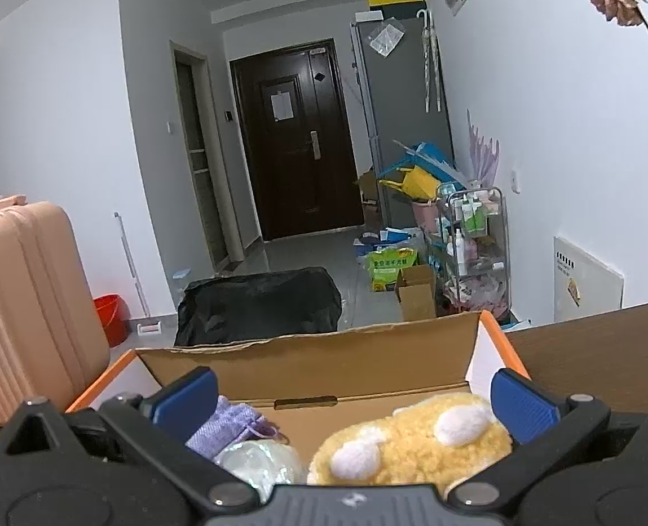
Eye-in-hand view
### For my depth test, please say which of the spot at pixel (137, 56) and the spot at pixel (320, 346) is the farther object.
spot at pixel (137, 56)

### Taking depth into account, what's the distance between the spot at pixel (635, 161) and the spot at pixel (289, 280) in meters?
0.905

### How far back from the lens is the spot at pixel (308, 346) in meters?
0.347

### What's the camera depth reading for the spot at pixel (289, 280) in meters?
1.127

### Measure how much further back the spot at pixel (635, 161) is relative to the spot at pixel (642, 62). Measure in meters.
0.119

### Camera distance of the spot at pixel (236, 415) in meters?
0.319

### what's the real distance the spot at pixel (236, 415) to the spot at pixel (642, 62)
Measure in meters.
0.893

